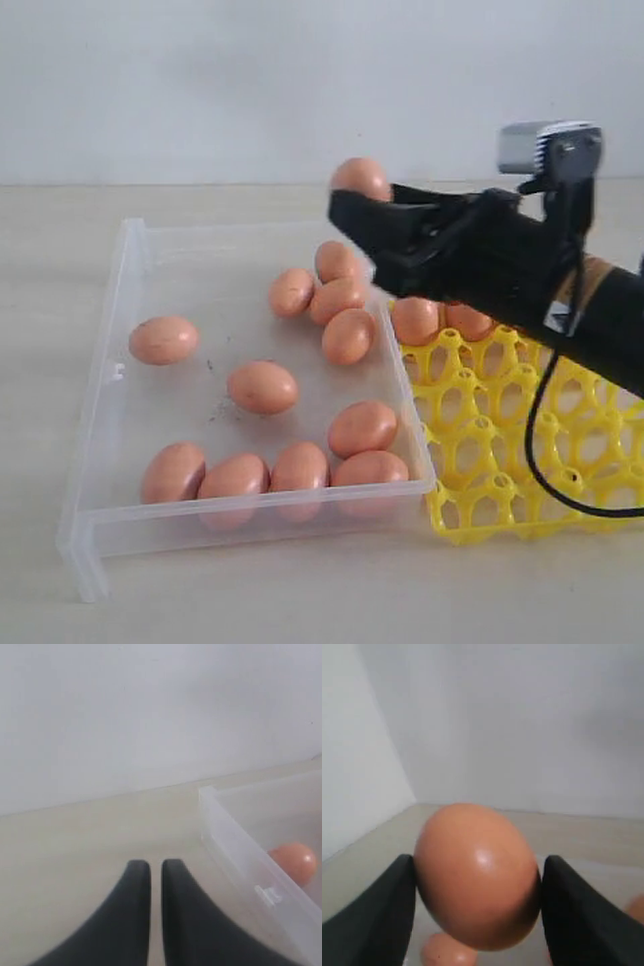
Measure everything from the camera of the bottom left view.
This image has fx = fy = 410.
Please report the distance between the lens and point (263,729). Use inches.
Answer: Around 26.5 inches.
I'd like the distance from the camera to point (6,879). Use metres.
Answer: Around 0.504 metres.
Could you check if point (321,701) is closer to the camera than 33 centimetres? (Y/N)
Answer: N.
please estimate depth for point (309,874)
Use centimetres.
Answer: Around 41.7 centimetres.
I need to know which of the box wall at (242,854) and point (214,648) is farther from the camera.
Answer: Point (214,648).
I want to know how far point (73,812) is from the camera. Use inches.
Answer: Around 25.5 inches.
